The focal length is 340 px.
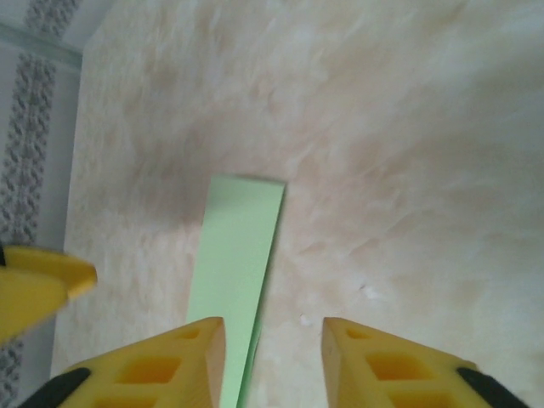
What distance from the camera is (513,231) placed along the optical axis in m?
0.14

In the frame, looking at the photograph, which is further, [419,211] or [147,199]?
[147,199]

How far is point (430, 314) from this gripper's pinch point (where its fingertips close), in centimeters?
10.4

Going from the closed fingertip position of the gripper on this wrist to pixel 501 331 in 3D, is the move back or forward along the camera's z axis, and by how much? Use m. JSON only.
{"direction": "forward", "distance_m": 0.048}

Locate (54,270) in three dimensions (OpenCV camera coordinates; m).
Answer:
(-0.152, 0.044, 0.231)

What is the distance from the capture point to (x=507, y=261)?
0.14 meters

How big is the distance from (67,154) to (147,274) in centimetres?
52.4

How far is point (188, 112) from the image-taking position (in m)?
0.36

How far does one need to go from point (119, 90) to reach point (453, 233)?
53.1 cm

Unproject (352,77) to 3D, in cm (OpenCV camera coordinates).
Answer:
(5.1, -8.2, 21.1)

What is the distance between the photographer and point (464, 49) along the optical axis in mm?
165

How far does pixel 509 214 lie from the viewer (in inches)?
5.66

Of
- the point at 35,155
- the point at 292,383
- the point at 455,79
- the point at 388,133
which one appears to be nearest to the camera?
the point at 455,79

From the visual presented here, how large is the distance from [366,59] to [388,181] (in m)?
0.08

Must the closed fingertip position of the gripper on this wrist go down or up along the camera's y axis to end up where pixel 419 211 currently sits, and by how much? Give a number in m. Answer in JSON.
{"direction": "up", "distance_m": 0.033}

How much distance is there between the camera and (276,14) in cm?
27.1

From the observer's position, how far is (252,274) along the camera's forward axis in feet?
0.84

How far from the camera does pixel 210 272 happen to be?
29.5cm

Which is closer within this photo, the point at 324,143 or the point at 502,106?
the point at 502,106

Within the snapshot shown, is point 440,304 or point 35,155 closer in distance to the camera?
point 440,304

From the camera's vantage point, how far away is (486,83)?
0.512 ft

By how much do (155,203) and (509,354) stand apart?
1.150 feet

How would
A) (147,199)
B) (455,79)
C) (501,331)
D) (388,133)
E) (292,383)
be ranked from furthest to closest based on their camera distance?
1. (147,199)
2. (292,383)
3. (388,133)
4. (455,79)
5. (501,331)

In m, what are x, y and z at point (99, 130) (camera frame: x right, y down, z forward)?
(-0.302, -0.134, 0.578)

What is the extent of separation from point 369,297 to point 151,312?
266 mm

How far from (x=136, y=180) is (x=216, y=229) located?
0.20 m

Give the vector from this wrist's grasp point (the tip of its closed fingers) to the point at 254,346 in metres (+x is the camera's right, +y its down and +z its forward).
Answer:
(-0.014, 0.067, 0.152)
